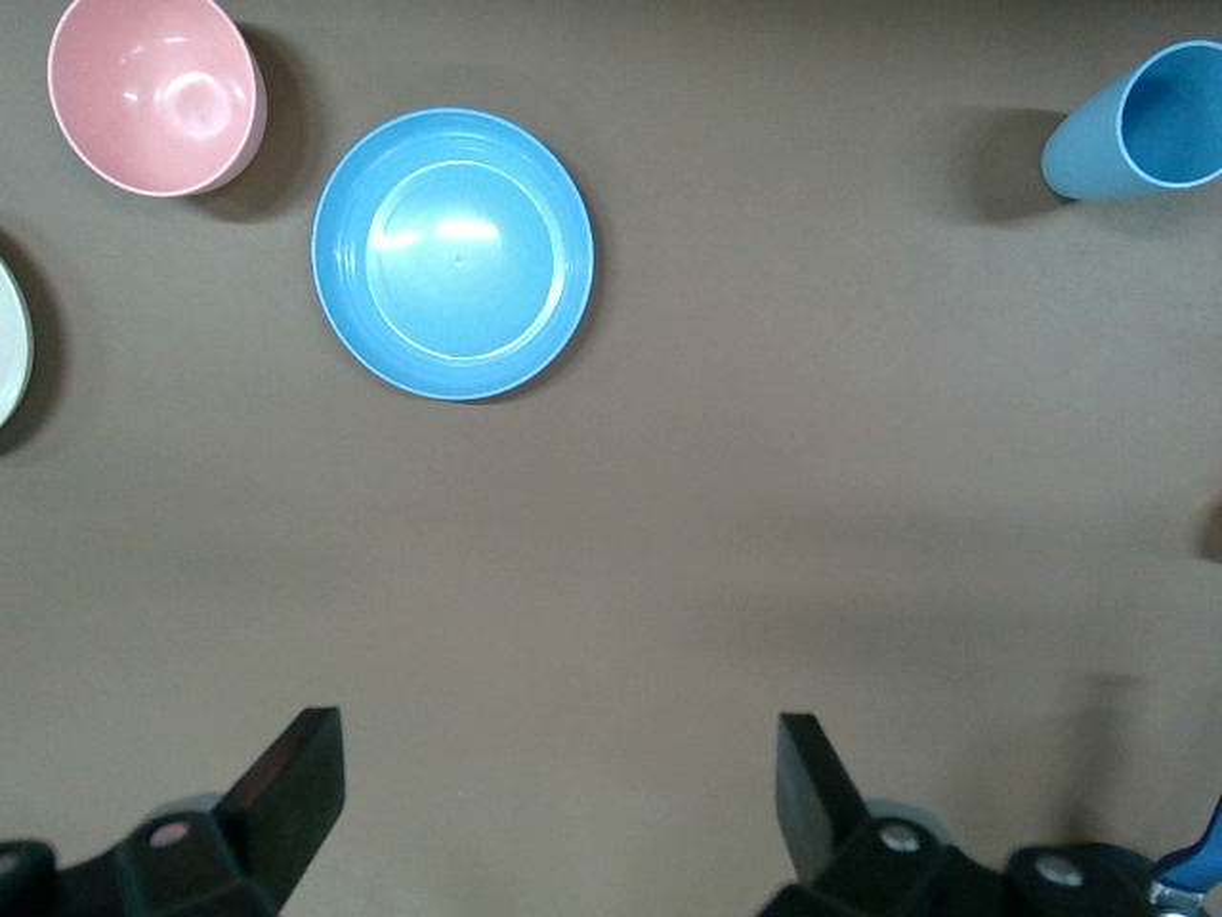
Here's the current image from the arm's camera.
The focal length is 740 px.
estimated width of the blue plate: 19.6 cm.
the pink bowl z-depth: 50.7 cm.
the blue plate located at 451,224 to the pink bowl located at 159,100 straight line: 21.6 cm.
